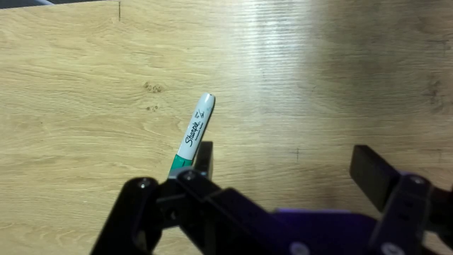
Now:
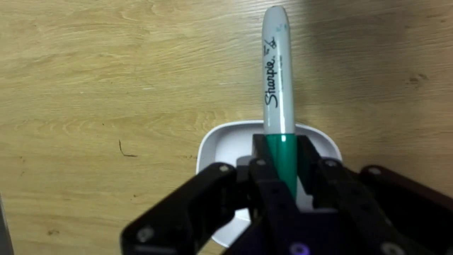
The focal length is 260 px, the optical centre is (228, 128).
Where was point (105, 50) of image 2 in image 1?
[120, 160]
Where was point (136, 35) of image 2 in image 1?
[157, 150]
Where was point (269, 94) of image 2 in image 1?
moved
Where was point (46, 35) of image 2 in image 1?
[52, 135]
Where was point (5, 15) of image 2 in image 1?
[7, 107]
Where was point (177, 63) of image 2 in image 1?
hidden
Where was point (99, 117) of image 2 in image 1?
hidden
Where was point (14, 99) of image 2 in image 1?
[1, 198]
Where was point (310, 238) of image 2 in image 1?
on the gripper
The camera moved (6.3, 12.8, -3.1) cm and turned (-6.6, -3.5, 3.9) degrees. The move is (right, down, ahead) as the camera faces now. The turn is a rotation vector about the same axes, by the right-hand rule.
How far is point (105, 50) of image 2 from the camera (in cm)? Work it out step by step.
Same point in image 1: (120, 160)
Lens distortion: small
Corrected for the turn = (120, 160) rotated by (6.6, 3.5, -3.9) degrees = (140, 136)
Disparity in y = 136 − 50 = 86 px
Pixels from centre = 136 − 128 = 8 px
Depth = (focal length × move down − pixels from centre × move ahead) / disparity = (260 × 12.8 − 8 × (-3.1)) / 86 = (3328 − (-24.8)) / 86 = 3352.8 / 86 = 39.0 cm
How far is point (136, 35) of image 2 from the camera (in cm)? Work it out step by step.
Same point in image 1: (157, 150)
Lens distortion: small
Corrected for the turn = (157, 150) rotated by (6.6, 3.5, -3.9) degrees = (175, 124)
Disparity in y = 124 − 35 = 89 px
Pixels from centre = 124 − 128 = -4 px
Depth = (focal length × move down − pixels from centre × move ahead) / disparity = (260 × 12.8 − (-4) × (-3.1)) / 89 = (3328 − 12.4) / 89 = 3315.6 / 89 = 37.3 cm
